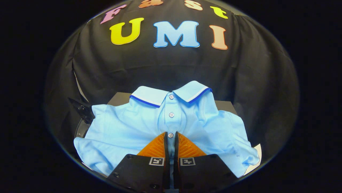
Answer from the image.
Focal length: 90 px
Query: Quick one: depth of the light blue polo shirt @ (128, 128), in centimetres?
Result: 14.5 cm or so.
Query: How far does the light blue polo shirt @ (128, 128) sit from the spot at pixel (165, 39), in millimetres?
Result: Close to 700 mm.
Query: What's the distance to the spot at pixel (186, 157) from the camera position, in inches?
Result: About 2.9 in from the camera.
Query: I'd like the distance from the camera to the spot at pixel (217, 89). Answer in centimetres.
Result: About 77.0 cm.
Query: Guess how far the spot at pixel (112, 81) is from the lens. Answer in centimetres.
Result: 67.3 cm, roughly.
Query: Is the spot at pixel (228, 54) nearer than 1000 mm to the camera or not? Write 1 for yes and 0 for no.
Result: 1
